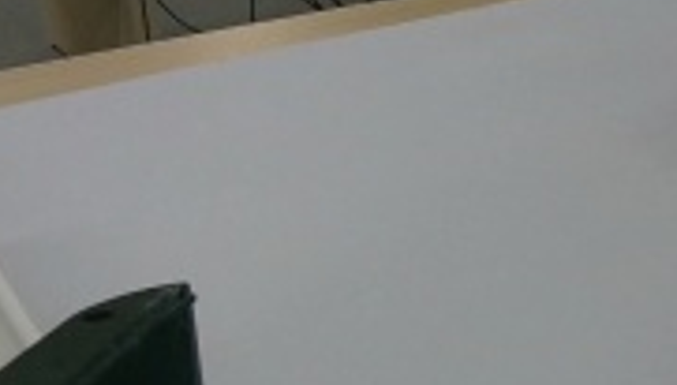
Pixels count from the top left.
Between the spot at pixel x=211, y=13 and the spot at pixel x=488, y=338, what's the distance in m? Answer: Best guess: 1.891 m.
Estimate the distance between the camera and the spot at pixel x=488, y=338. Use m. Answer: Estimated at 0.281 m.
Which lies at a shorter distance from the camera: the spot at pixel x=349, y=364 or the spot at pixel x=28, y=151? Answer: That's the spot at pixel x=349, y=364.
Who's closer to the camera, the spot at pixel x=211, y=13 or the spot at pixel x=360, y=50? Answer: The spot at pixel x=360, y=50 is closer to the camera.
What's the range from the camera to the spot at pixel x=226, y=173 in m? Answer: Maybe 0.384 m.
Depth to the spot at pixel x=372, y=24, please. Use m. Answer: About 0.614 m from the camera.
